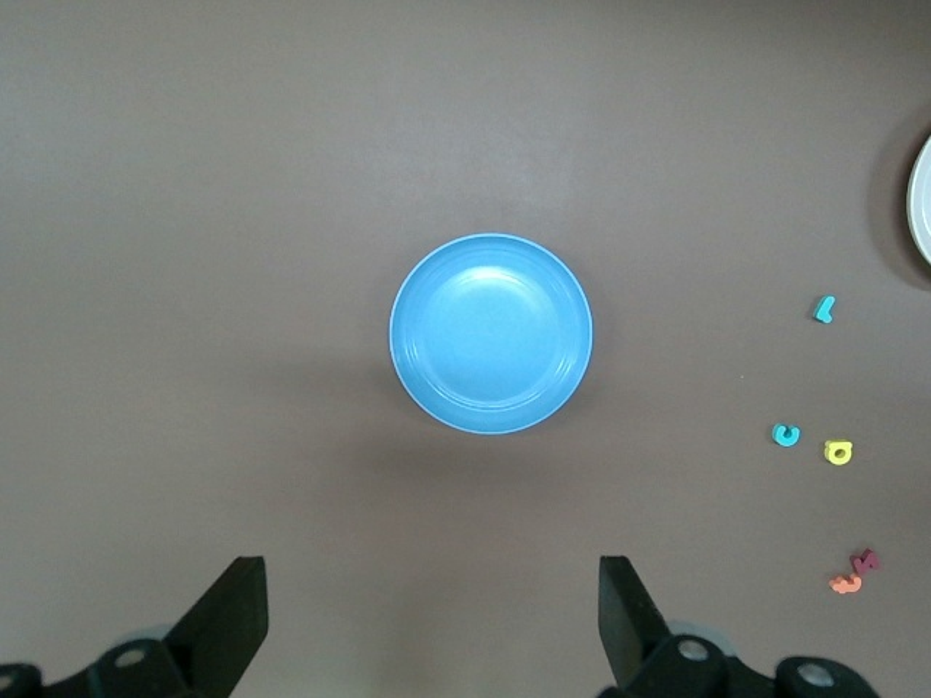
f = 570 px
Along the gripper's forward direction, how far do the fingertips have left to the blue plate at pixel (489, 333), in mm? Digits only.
408
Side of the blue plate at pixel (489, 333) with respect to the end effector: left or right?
right
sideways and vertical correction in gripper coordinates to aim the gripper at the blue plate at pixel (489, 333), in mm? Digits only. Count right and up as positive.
(29, 48)
